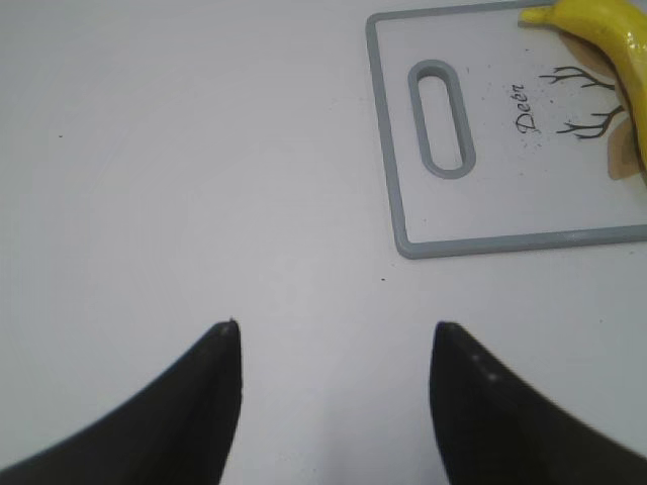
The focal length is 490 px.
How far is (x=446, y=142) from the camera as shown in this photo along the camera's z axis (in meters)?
0.383

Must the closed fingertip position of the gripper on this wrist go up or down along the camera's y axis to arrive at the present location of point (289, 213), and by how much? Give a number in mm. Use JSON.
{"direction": "up", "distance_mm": 43}

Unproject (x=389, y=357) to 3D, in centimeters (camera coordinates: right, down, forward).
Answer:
(4.1, 8.4, 32.4)

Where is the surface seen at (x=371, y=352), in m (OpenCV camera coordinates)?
(0.029, 0.082, 0.326)

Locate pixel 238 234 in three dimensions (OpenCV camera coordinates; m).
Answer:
(-0.065, 0.005, 0.363)

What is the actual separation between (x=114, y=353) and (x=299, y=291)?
129 mm

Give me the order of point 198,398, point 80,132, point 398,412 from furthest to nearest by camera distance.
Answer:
point 80,132 > point 398,412 > point 198,398

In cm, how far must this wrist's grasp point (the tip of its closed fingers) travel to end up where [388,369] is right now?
21.2

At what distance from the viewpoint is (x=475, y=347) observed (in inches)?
4.06

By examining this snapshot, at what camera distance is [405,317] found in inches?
13.14

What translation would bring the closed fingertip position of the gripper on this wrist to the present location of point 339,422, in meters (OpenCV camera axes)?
(0.005, 0.089, 0.189)

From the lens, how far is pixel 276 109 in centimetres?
40.7

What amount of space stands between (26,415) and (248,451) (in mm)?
145

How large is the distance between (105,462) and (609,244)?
1.193 feet

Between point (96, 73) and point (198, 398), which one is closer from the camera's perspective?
point (198, 398)

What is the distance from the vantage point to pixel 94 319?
34.2 cm

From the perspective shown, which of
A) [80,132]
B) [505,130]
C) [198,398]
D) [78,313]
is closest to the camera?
[198,398]

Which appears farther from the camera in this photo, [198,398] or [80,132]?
[80,132]

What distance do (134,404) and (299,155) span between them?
319 mm

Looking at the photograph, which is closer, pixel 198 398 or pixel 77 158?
pixel 198 398

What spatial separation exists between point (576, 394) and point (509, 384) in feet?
0.865

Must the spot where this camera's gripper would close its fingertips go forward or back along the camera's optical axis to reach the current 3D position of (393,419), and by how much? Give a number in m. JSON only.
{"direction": "forward", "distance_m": 0.188}

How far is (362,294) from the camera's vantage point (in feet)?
1.120

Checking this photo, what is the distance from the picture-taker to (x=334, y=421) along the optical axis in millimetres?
309

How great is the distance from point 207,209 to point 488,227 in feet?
0.673

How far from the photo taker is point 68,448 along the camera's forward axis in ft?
0.226

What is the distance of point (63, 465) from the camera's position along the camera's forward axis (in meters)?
0.064
